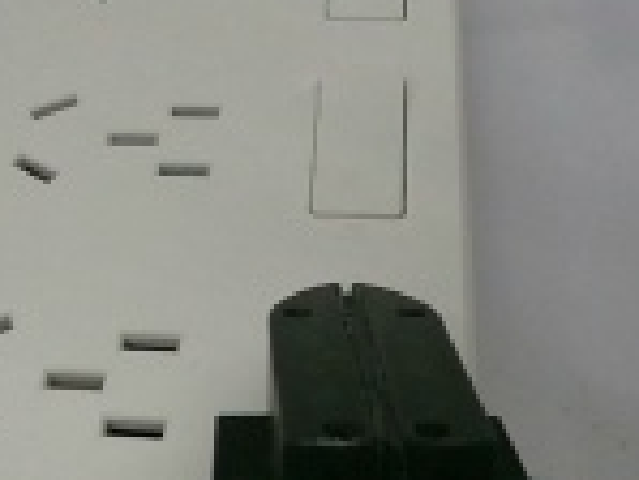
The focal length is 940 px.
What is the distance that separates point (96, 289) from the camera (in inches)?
5.01

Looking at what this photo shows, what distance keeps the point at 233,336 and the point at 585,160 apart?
3.29 inches

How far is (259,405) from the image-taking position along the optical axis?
4.17 inches

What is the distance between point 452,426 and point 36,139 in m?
0.09

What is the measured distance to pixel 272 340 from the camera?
9.1 cm

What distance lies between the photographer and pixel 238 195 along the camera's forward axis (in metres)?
0.14

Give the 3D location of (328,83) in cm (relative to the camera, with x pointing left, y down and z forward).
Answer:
(-0.1, -2.5, 15.2)

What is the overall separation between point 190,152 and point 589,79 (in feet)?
0.28

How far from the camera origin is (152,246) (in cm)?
13.2

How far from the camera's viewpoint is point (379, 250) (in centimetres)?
13.1

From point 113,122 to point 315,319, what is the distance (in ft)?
0.22

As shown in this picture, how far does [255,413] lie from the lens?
0.323ft

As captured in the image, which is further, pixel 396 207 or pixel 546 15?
pixel 546 15

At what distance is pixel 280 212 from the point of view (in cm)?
13.5

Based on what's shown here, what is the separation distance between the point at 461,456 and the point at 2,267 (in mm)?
80

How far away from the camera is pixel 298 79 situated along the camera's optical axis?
0.503ft

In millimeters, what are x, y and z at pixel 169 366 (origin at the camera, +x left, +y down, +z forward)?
(20, 16, 119)

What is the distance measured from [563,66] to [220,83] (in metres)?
0.07

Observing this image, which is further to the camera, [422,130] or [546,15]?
[546,15]

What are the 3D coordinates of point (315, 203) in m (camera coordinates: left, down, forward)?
(0.001, -0.005, 0.136)
